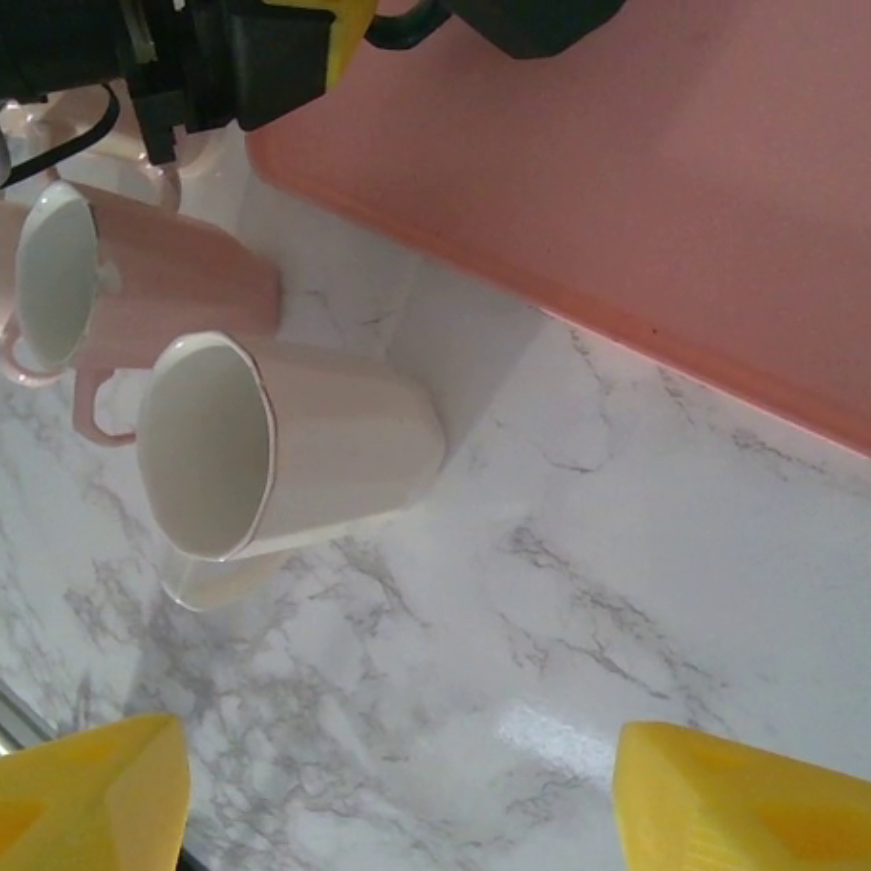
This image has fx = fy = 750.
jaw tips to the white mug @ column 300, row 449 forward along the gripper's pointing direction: 0.165 m
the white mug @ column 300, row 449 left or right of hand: left
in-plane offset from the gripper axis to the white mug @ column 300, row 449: left 0.035 m, down 0.031 m
